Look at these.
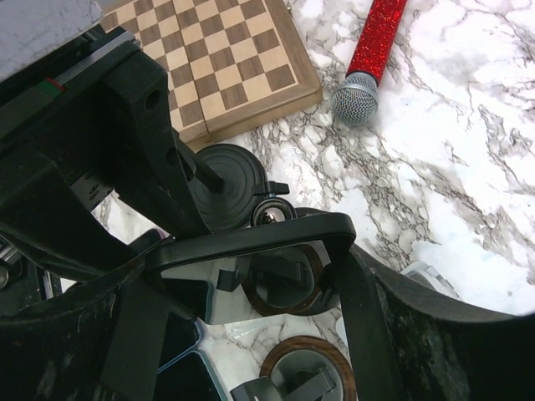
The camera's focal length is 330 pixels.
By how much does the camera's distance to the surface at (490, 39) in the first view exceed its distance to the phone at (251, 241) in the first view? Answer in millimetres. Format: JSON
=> {"estimate_mm": 278}
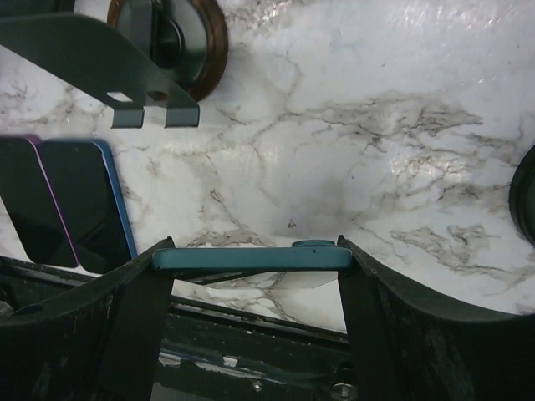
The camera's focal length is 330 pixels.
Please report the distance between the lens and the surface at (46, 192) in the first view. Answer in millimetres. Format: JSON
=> {"estimate_mm": 95}
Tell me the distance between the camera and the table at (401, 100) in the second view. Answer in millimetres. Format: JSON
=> {"estimate_mm": 221}
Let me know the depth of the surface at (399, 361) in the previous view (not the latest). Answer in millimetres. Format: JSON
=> {"estimate_mm": 74}
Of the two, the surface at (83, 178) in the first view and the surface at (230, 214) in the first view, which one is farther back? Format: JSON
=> {"estimate": "surface at (230, 214) in the first view"}
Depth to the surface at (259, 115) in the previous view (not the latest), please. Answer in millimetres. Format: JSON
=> {"estimate_mm": 390}
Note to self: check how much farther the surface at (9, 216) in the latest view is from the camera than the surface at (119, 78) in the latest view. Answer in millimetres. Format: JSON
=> {"estimate_mm": 159}
